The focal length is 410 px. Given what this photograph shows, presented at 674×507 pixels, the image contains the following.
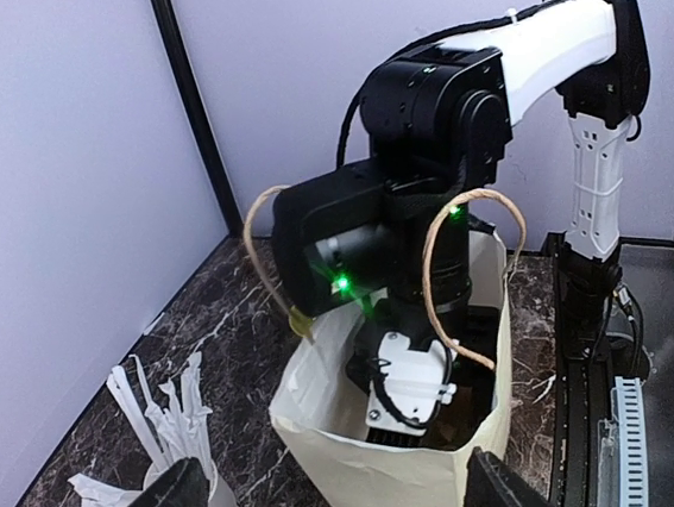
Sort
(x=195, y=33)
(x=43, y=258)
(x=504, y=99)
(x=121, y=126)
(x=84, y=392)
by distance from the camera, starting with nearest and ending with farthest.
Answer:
(x=504, y=99) → (x=43, y=258) → (x=84, y=392) → (x=121, y=126) → (x=195, y=33)

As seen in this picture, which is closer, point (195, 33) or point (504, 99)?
point (504, 99)

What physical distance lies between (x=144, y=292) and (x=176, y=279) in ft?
0.312

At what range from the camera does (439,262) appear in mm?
246

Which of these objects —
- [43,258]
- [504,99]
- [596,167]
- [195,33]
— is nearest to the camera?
[504,99]

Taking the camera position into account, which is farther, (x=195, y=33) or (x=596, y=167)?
(x=195, y=33)

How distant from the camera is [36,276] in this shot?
52.5 centimetres

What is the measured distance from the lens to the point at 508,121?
0.206 metres

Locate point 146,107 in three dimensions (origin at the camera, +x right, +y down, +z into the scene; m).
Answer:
(-0.377, -0.293, 0.719)

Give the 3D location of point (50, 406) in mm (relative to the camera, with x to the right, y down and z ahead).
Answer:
(-482, 255, 535)

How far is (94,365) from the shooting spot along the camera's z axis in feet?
2.069

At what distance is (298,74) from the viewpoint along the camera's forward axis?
72.5cm

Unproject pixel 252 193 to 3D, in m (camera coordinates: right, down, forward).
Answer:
(-0.199, -0.142, 0.944)

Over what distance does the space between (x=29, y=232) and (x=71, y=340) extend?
20.1cm

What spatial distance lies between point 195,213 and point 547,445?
0.810 m

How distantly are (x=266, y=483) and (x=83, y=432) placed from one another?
346mm

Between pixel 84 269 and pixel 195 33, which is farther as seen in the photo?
pixel 195 33

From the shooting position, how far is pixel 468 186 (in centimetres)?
21.1

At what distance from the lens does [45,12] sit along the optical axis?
47.2 centimetres

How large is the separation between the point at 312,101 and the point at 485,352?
0.625 m

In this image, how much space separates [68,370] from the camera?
0.576m

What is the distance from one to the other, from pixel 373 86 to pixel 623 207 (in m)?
0.665

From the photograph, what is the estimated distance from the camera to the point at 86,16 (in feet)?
1.797
